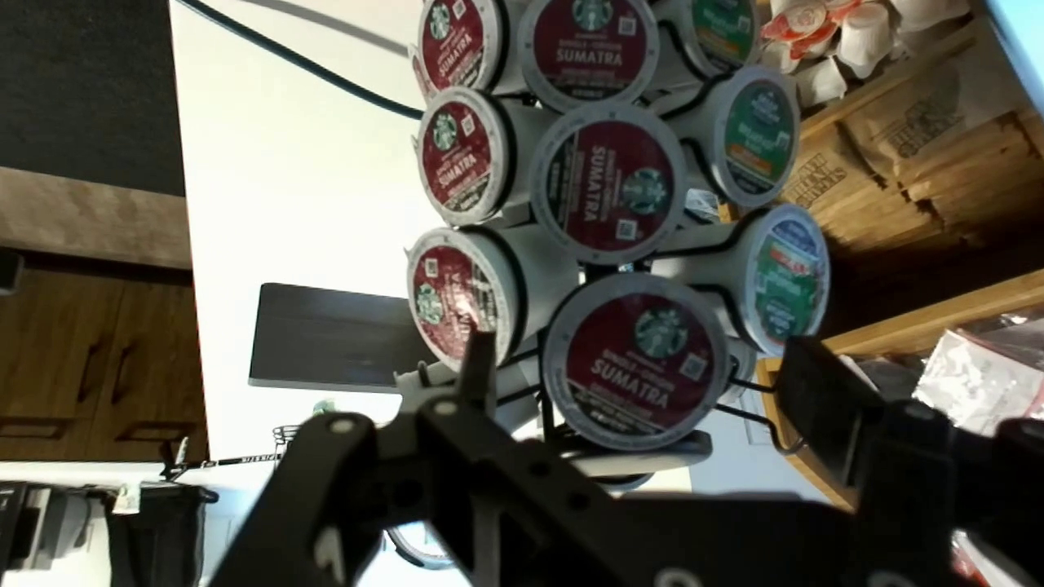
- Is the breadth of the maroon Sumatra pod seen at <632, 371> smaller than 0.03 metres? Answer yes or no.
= no
